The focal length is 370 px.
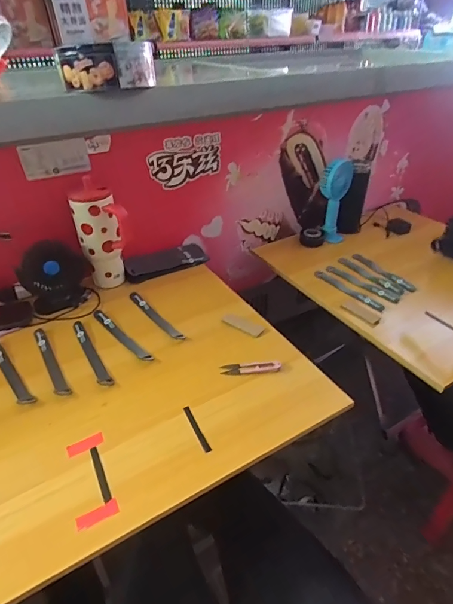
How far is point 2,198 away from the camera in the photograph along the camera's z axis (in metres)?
0.730

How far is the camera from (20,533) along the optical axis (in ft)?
1.451

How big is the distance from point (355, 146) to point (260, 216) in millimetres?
343

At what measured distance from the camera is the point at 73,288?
802mm

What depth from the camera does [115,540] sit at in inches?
17.02

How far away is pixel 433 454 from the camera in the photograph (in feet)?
3.402

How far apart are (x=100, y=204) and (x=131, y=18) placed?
1919 millimetres

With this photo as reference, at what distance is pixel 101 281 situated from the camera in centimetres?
84.3

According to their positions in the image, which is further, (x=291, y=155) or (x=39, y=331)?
(x=291, y=155)

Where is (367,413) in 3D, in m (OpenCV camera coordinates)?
(0.438, 0.347, 1.162)

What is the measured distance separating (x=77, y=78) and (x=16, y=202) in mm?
266

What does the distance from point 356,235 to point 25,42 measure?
6.773ft

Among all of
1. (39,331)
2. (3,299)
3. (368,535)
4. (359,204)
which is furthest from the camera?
(359,204)

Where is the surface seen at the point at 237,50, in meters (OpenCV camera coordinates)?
(0.067, -1.531, 2.273)

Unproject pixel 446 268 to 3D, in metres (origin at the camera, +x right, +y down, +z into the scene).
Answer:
(0.591, -0.091, 1.003)

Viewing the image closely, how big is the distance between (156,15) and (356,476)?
2442 mm

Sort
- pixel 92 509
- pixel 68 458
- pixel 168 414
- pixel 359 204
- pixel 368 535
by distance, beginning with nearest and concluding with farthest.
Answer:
pixel 92 509
pixel 68 458
pixel 168 414
pixel 368 535
pixel 359 204

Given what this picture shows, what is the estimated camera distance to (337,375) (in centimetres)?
128.3

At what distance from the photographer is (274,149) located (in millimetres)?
970

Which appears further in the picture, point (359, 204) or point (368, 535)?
point (359, 204)

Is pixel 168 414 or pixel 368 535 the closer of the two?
pixel 168 414

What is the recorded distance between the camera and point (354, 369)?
123.2 cm

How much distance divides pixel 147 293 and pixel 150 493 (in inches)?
17.52
